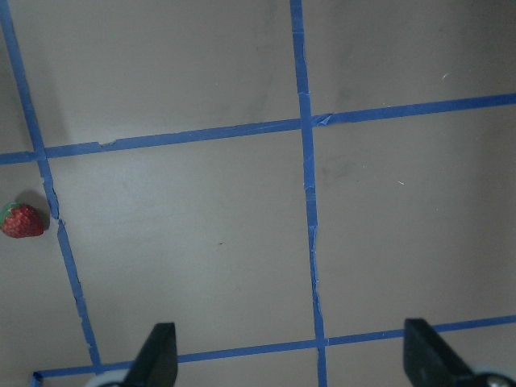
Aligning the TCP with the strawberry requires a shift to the left.
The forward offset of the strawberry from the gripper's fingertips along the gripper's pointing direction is 6.5 inches.
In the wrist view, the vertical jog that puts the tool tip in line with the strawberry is 0.7 inches up.
